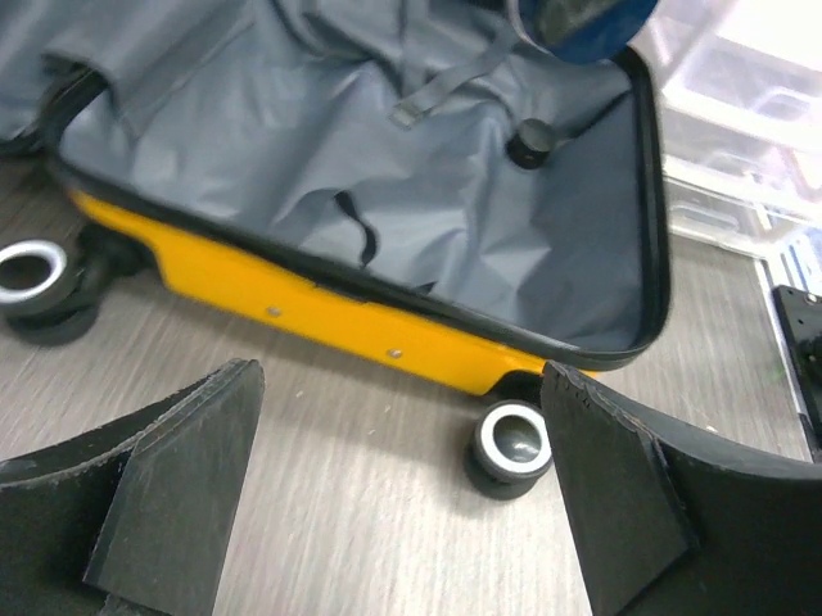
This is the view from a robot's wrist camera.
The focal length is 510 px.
Question: Should a person facing the camera turn right to look at the black wheel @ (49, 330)?
Answer: Yes.

Question: Which object has less sideways clearance from the picture's left border, the black wheel or the luggage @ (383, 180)?
Answer: The black wheel.

Question: If the small black round cap @ (529, 148) and the luggage swapped places, would the small black round cap @ (529, 148) end up farther left in the picture?
Answer: Yes.

Question: Sorting items by how far they are from the camera, closest first, does the small black round cap @ (529, 148) come after the black wheel?
Answer: Yes.

Question: Working up from the photo's lower edge, would the black wheel be met sooner than the luggage?
Answer: Yes.

